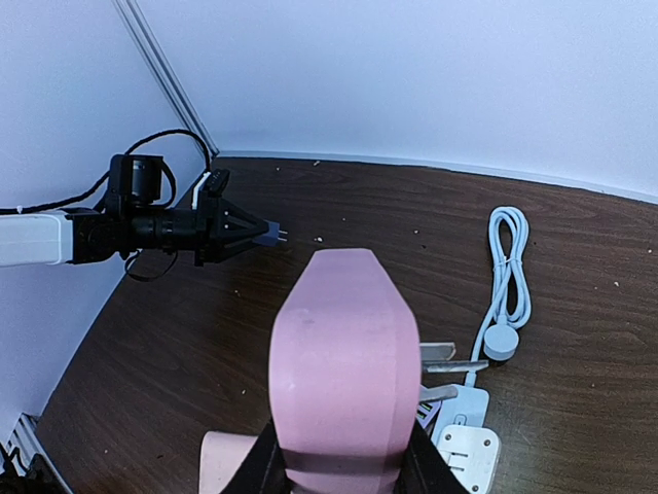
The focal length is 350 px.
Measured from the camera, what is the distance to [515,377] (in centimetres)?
31.3

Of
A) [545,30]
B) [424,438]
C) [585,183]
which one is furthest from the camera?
[585,183]

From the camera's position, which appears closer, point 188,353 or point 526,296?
point 526,296

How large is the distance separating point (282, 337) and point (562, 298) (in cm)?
39.4

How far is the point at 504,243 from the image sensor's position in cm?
41.4

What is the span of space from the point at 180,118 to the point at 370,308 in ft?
2.602

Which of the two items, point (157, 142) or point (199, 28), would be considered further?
point (157, 142)

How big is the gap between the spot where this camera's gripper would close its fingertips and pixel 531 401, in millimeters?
300

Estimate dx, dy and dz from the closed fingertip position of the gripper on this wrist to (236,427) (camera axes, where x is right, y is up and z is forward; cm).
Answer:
(-11.5, -15.8, 26.6)

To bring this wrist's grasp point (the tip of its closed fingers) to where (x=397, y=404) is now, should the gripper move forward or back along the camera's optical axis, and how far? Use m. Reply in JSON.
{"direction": "back", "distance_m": 0.025}

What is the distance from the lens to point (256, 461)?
0.224 feet

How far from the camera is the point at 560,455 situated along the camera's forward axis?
0.246 meters

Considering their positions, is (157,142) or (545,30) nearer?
(545,30)

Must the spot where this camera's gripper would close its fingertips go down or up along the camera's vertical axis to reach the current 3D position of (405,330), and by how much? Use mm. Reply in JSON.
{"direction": "up", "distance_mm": 36}

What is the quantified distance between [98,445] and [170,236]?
1.107ft

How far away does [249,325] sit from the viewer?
44.5 centimetres

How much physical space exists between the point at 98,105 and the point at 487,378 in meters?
0.762

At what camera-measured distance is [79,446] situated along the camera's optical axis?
0.375 meters

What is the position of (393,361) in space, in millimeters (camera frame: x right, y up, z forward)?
(12, -24, 68)

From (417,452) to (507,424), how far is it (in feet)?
0.960

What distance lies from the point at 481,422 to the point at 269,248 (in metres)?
0.376

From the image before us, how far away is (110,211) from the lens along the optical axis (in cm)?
37.3

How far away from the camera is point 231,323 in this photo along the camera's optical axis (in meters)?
0.454

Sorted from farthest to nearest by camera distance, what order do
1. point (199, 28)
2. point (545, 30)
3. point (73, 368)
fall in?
point (199, 28)
point (73, 368)
point (545, 30)

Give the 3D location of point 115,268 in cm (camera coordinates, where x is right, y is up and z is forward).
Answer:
(-42.6, -4.6, 59.0)

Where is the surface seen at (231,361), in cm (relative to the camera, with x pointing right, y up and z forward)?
(-13.0, -14.9, 41.6)

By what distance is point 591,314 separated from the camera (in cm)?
32.2
